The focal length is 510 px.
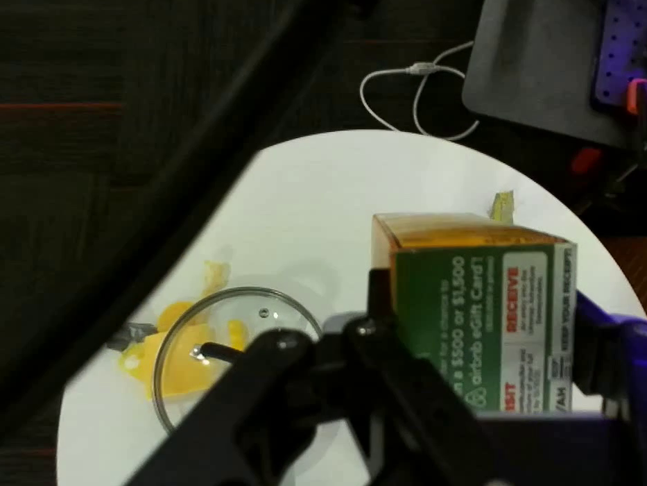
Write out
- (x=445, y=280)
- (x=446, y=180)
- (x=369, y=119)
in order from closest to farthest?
(x=445, y=280) < (x=446, y=180) < (x=369, y=119)

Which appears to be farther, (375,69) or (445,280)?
(375,69)

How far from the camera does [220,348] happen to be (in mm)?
450

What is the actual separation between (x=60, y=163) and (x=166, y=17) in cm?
52.9

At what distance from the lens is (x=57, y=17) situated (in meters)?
1.584

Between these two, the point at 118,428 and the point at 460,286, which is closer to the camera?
the point at 460,286

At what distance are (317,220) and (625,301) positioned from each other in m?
0.342

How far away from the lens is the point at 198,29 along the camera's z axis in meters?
1.540

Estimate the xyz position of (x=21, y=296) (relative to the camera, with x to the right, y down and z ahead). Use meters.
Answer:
(-0.747, 0.132, 1.340)

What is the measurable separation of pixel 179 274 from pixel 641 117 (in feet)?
1.702

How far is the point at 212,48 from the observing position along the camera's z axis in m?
1.514

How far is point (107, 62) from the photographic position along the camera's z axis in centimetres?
152.2

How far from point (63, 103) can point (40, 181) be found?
0.238 meters

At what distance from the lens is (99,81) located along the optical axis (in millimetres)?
1503

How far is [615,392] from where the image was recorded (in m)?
0.099

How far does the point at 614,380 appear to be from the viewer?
0.096 metres

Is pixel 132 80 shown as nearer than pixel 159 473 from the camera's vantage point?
No

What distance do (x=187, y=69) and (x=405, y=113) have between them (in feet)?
2.084

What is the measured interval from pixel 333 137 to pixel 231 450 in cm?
52.8

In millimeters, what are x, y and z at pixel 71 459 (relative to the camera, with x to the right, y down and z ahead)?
(-241, 208, 513)

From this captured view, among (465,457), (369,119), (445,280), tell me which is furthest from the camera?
(369,119)

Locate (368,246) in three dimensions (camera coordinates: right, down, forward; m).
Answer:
(0.050, 0.004, 0.551)

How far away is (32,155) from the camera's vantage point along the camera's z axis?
57.05 inches
